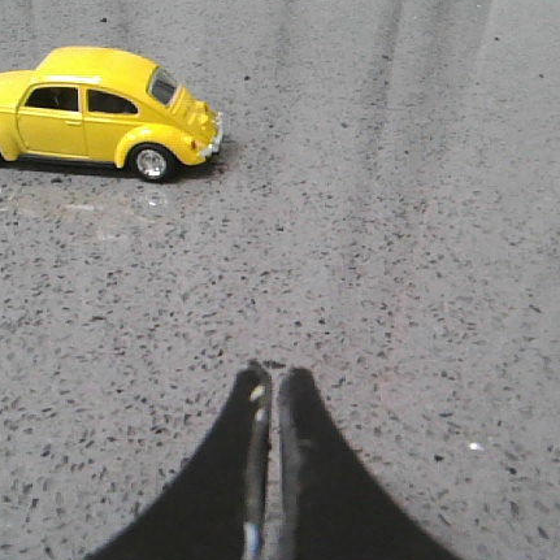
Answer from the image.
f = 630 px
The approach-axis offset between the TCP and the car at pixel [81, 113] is 0.152 metres.
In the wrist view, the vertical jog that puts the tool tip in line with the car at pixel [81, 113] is 0.030 metres up.
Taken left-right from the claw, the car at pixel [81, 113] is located 0.073 metres to the left.
